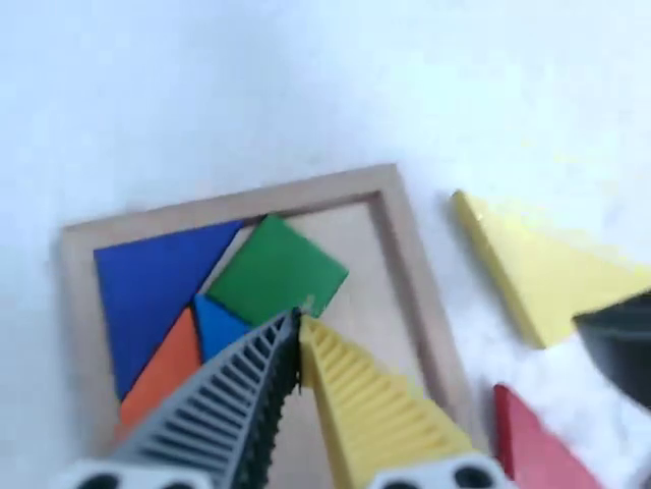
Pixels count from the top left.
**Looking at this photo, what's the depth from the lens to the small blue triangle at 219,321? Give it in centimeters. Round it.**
15 cm.

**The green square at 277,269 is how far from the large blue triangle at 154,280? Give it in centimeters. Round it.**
4 cm.

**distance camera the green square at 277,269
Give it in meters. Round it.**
0.16 m.

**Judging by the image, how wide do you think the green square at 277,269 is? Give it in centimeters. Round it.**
4 cm.

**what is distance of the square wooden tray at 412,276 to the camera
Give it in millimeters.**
170 mm.

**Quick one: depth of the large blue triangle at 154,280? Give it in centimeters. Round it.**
15 cm.

